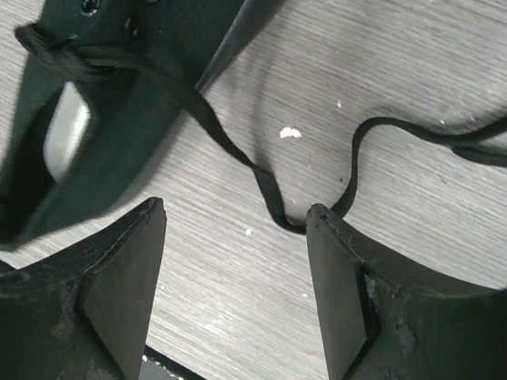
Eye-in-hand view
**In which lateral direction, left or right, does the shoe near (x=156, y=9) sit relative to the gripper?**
Left.

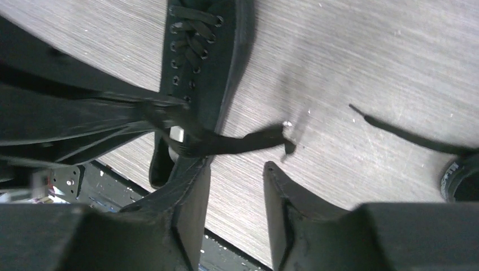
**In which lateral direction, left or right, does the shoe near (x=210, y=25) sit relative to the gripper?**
Left.

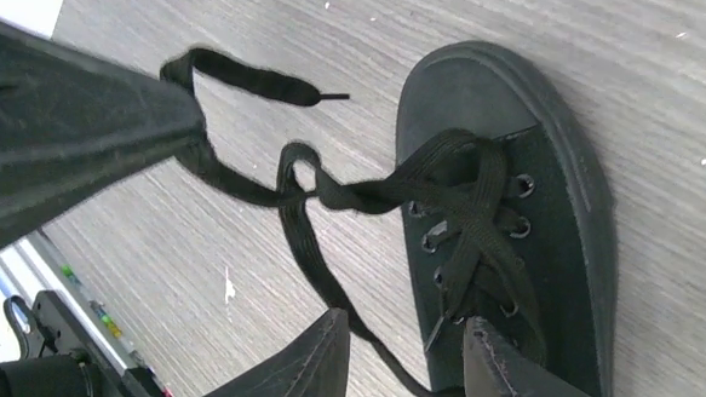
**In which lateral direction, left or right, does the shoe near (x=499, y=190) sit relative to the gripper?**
Right.

